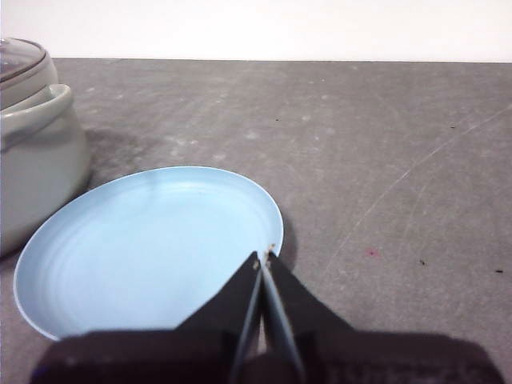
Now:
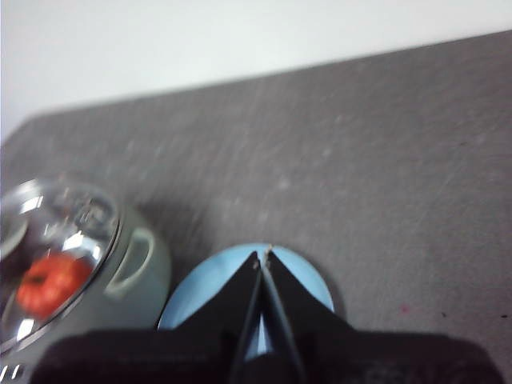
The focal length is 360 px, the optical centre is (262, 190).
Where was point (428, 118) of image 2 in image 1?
[417, 106]
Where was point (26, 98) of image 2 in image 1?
out of view
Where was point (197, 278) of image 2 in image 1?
[116, 190]
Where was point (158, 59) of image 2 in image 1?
[149, 23]
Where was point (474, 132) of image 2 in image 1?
[466, 120]
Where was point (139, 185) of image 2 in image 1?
[86, 117]
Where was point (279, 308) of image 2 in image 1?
on the gripper
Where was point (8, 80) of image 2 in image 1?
out of view
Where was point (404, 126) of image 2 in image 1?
[392, 109]
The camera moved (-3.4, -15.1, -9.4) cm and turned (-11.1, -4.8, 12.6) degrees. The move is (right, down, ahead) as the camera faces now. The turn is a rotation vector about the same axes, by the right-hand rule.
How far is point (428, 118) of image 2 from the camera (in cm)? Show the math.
Match in image 1: (417, 106)
Lens distortion: small
Corrected for the turn = (417, 106) rotated by (11.1, 4.8, -12.6) degrees = (435, -17)
Shift in y = -17 − 118 = -135 px
Pixels from centre = -17 − 190 = -207 px
Depth = (focal length × move down − pixels from centre × move ahead) ÷ shift = (360 × (-15.1) − (-207) × (-9.4)) ÷ (-135) = (-5436 − 1945.8) ÷ (-135) = -7381.8 ÷ (-135) = 54.7 cm
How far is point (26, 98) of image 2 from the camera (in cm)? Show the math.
Match in image 1: out of view, so can't triangulate
Depth ≈ 95.6 cm
